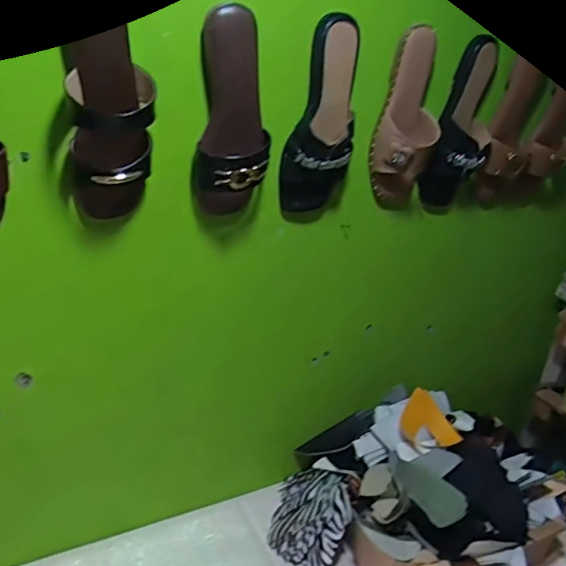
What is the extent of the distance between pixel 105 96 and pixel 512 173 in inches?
24.48

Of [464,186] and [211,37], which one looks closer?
[211,37]

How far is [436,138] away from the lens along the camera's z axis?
74.5cm

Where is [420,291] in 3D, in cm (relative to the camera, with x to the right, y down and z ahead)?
(35.8, 2.2, 141.3)

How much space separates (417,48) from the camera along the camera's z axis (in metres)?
0.70

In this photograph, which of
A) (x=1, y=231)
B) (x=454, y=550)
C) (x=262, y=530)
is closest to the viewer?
(x=1, y=231)

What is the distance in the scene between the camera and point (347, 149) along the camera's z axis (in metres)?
0.73

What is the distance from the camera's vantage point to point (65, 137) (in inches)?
23.15

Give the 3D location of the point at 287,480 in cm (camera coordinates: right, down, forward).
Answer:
(0.8, 36.6, 100.8)

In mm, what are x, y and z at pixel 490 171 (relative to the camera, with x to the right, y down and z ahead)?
(326, -175, 855)

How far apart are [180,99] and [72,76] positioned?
12.7 centimetres

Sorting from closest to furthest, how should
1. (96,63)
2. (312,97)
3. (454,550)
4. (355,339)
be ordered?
(96,63), (312,97), (454,550), (355,339)

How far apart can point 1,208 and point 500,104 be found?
705 millimetres

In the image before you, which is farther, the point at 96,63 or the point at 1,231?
the point at 1,231

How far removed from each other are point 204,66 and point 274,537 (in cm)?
73.9

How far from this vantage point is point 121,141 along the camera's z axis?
59.8 centimetres

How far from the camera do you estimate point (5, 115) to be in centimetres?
57.5

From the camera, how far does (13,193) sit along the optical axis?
24.20 inches

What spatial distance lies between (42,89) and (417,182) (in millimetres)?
520

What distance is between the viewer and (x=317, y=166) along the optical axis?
0.69m

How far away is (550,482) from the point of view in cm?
89.0

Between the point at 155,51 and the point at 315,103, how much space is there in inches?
8.00

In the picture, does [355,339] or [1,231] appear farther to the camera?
[355,339]
